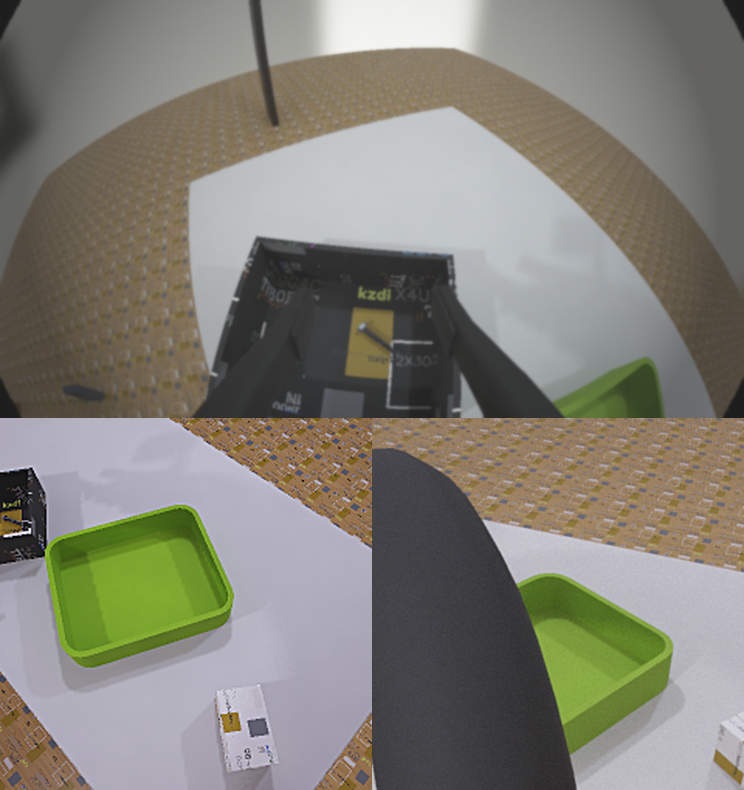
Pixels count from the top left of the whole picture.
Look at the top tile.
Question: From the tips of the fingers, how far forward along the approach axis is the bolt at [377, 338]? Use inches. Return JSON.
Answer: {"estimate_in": 3}

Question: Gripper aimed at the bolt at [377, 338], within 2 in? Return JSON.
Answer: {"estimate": false}

